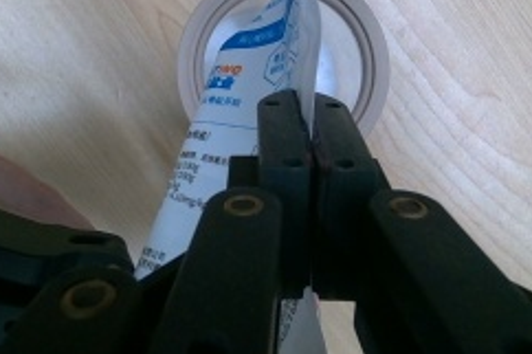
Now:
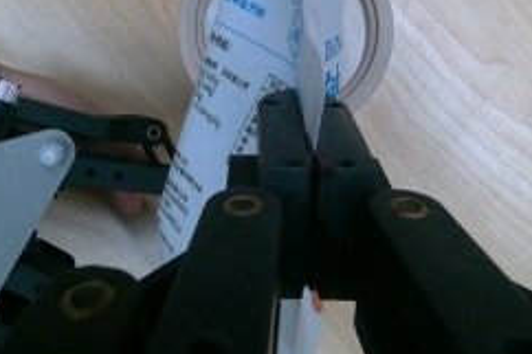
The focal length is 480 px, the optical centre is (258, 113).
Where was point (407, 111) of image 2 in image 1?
[396, 139]
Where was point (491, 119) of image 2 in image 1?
[476, 151]
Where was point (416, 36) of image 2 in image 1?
[409, 66]
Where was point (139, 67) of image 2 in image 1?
[133, 84]
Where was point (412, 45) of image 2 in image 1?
[404, 74]
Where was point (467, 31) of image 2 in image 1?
[458, 64]
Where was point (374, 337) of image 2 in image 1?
on the gripper
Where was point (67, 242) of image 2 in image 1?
hidden
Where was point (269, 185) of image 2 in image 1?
on the gripper
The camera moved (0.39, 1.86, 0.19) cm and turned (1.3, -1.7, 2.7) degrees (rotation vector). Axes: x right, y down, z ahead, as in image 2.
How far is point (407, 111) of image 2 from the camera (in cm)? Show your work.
Match in image 1: (396, 139)
Lens distortion: small
With the camera's turn undone = (396, 139) rotated by (-1.3, 1.7, -2.7) degrees = (413, 143)
Shift in y = 143 - 111 = 32 px
Pixels from centre = 143 - 113 = 30 px
Depth = (focal length · move down - pixels from centre · move ahead) / shift = (480 · 1.86 - 30 · 0.19) / 32 = (892.8 - 5.7) / 32 = 887.1 / 32 = 27.7 cm
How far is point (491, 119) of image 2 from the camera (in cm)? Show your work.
Match in image 1: (476, 151)
Lens distortion: small
With the camera's turn undone = (476, 151) rotated by (-1.3, 1.7, -2.7) degrees = (496, 152)
Shift in y = 152 - 119 = 33 px
Pixels from centre = 152 - 113 = 39 px
Depth = (focal length · move down - pixels from centre · move ahead) / shift = (480 · 1.86 - 39 · 0.19) / 33 = (892.8 - 7.41) / 33 = 885.39 / 33 = 26.8 cm
